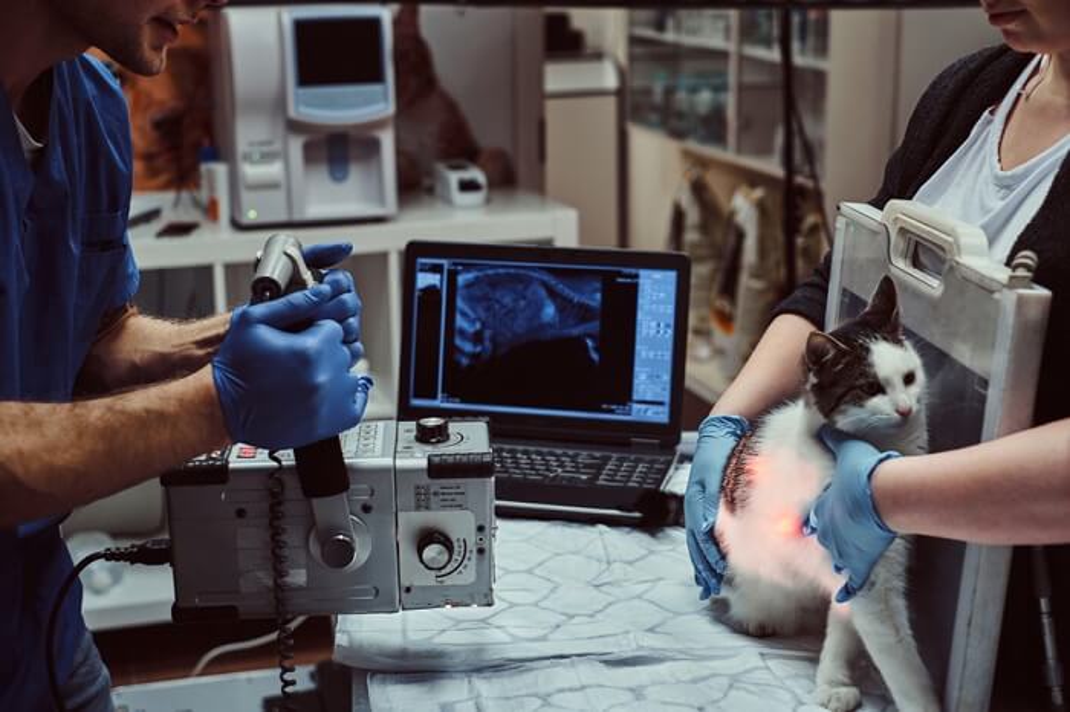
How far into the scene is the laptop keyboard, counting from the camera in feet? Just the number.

7.9

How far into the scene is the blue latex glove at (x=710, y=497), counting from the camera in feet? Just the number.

6.8

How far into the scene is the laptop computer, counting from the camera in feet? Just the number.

8.2

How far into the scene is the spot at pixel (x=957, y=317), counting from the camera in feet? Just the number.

6.0

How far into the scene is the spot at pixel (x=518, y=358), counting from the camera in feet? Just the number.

8.2

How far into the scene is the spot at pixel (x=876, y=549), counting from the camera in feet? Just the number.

6.0

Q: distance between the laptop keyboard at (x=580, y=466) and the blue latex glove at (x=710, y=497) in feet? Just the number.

1.2

